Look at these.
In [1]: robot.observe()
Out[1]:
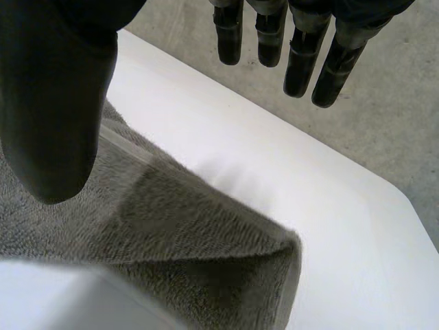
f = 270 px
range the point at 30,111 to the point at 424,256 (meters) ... 0.50
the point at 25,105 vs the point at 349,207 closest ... point at 25,105
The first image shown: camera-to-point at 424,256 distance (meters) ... 0.39
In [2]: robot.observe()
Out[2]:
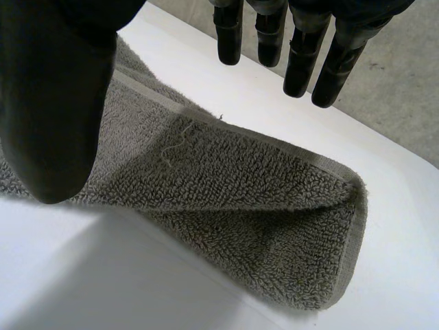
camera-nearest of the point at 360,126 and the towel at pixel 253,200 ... towel at pixel 253,200
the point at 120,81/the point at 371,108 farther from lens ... point at 371,108
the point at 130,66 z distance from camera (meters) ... 0.24
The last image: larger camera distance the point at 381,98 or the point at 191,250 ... point at 381,98
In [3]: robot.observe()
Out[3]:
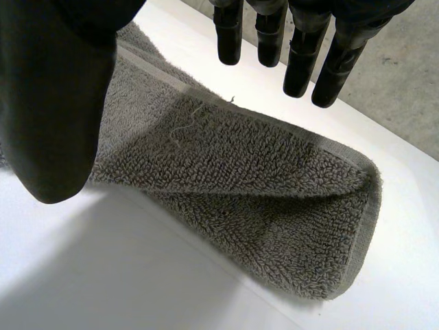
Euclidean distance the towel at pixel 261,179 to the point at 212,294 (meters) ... 0.07
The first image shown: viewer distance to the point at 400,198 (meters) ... 0.55
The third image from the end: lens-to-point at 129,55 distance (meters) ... 0.54
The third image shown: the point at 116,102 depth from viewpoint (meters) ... 0.18
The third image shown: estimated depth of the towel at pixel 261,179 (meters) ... 0.14
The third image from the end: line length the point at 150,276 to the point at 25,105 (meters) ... 0.14
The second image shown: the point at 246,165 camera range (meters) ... 0.15
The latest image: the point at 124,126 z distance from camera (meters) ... 0.16
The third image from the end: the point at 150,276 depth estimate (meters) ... 0.18
